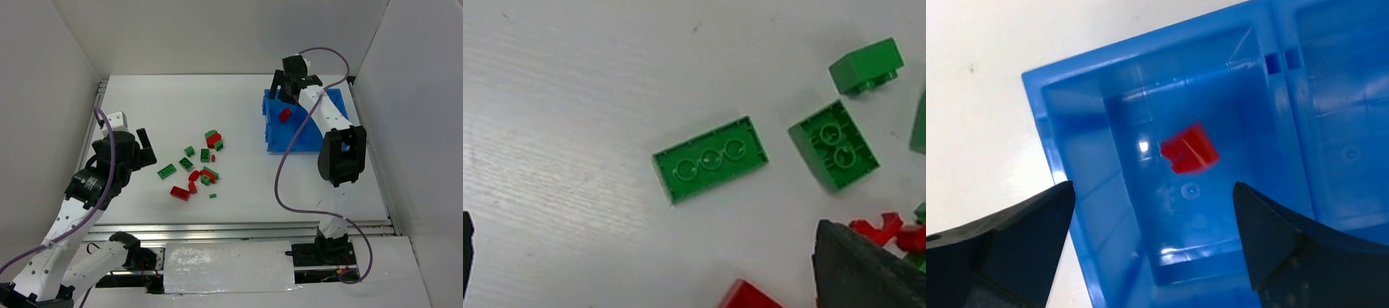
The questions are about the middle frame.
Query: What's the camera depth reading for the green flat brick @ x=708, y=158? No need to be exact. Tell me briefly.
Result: The depth of the green flat brick @ x=708, y=158 is 38 cm.
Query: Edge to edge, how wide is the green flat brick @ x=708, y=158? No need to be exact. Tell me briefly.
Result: The width across the green flat brick @ x=708, y=158 works out to 3 cm.
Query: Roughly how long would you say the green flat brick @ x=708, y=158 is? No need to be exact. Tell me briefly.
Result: From one end to the other, the green flat brick @ x=708, y=158 is roughly 6 cm.
